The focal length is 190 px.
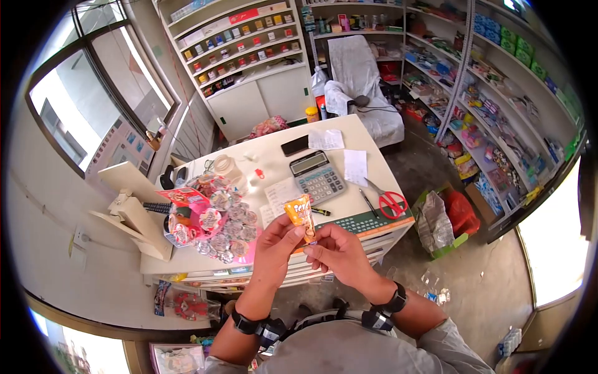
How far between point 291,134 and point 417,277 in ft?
4.776

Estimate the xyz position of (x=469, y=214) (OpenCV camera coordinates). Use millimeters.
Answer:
(1253, 163, 1011)

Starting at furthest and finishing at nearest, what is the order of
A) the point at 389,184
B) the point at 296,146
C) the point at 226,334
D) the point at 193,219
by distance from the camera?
the point at 296,146
the point at 389,184
the point at 193,219
the point at 226,334

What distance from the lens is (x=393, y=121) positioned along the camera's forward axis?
5.296 feet

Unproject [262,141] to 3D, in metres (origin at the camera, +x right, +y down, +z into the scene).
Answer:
(-0.178, -0.239, 0.868)

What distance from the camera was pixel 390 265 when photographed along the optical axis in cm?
135.9

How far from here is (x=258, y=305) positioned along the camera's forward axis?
0.932 ft

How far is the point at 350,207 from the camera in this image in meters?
0.626

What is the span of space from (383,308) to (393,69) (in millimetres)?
2913

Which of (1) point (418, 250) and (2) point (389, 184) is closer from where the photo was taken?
(2) point (389, 184)

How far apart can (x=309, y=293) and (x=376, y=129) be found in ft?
4.974

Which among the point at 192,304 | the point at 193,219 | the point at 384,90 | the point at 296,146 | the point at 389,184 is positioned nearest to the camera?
the point at 193,219

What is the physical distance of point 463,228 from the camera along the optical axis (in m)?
1.002

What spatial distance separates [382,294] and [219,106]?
2352 millimetres

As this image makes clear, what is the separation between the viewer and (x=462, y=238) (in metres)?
0.994

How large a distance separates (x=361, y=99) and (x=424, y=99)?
3.141 feet

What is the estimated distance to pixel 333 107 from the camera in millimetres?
1783

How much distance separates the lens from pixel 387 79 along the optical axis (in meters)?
2.286

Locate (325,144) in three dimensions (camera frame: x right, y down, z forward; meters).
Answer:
(0.106, -0.205, 0.803)

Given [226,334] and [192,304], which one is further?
[192,304]

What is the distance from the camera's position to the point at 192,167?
894mm

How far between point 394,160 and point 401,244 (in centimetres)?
100.8

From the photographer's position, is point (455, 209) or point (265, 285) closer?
point (265, 285)
